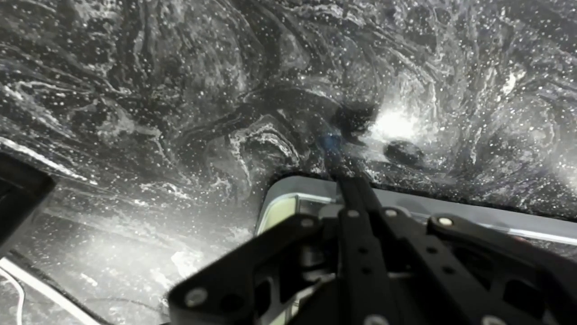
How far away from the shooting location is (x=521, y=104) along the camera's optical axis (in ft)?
0.671

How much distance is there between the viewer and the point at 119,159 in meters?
0.257

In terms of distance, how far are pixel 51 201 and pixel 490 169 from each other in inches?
14.28

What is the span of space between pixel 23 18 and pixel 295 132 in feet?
0.567

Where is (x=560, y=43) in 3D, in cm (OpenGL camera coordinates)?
(14.7, 6.5, -18.0)

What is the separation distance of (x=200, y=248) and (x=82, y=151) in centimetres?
13.7

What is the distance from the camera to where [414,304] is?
0.280 ft

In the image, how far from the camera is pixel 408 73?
0.645 feet

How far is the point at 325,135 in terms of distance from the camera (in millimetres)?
229

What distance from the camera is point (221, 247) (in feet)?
1.057

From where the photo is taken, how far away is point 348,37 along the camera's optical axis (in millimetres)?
185

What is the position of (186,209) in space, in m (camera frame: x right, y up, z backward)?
(-0.092, -0.041, -0.290)

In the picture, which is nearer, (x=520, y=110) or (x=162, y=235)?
(x=520, y=110)

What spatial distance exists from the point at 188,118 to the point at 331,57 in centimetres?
10.5

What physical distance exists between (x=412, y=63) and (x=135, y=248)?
30.6cm

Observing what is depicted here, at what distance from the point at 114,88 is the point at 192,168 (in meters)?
0.077

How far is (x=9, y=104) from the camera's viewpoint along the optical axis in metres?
0.228

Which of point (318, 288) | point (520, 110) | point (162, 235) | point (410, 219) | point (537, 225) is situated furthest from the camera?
point (162, 235)

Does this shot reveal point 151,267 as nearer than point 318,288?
No

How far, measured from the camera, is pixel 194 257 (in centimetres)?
33.7

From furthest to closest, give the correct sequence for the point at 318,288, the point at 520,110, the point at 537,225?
the point at 537,225 > the point at 520,110 > the point at 318,288

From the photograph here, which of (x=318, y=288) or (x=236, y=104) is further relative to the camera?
(x=236, y=104)

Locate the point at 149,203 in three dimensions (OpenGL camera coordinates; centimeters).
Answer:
(-12.3, -3.5, -28.9)
